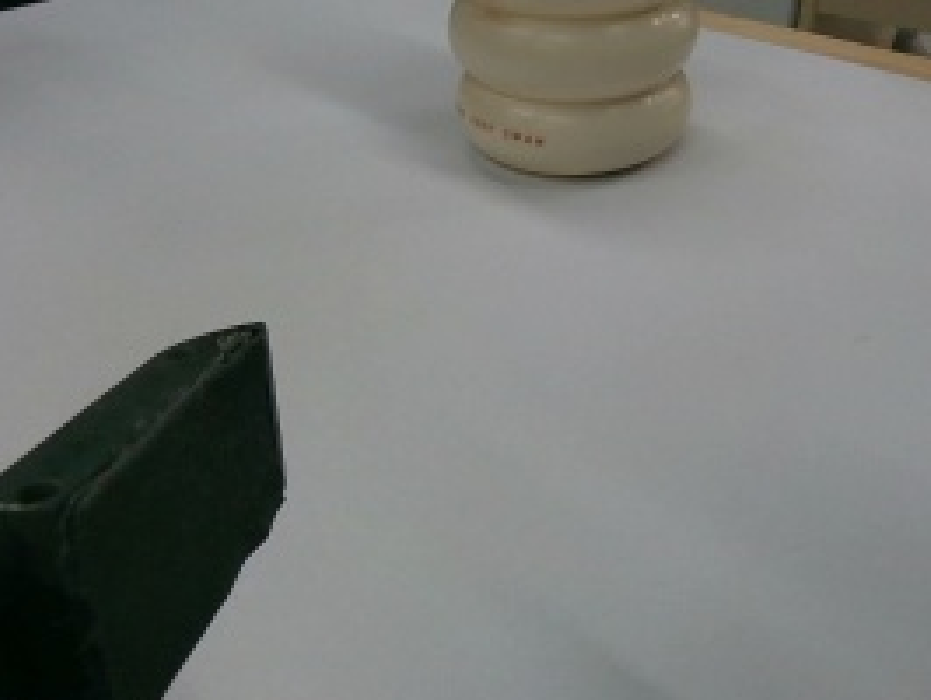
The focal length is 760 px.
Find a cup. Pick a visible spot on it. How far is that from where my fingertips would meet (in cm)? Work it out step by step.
Where the fingertips would meet: pixel (618, 348), depth ≈ 11.2 cm
Cup: pixel (572, 19), depth ≈ 27.6 cm
Forward = object depth − fingertip depth = 27.6 − 11.2 = 16.4 cm
Right of the fingertips ≈ -0.4 cm
Down from the fingertips ≈ -11.0 cm
Total distance = √(forward² + right² + down²) = √(16.4² + (-0.4)² + (-11.0)²) = 19.8 cm
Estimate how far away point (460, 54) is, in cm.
30.4
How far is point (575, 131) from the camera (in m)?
0.297
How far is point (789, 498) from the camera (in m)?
0.185
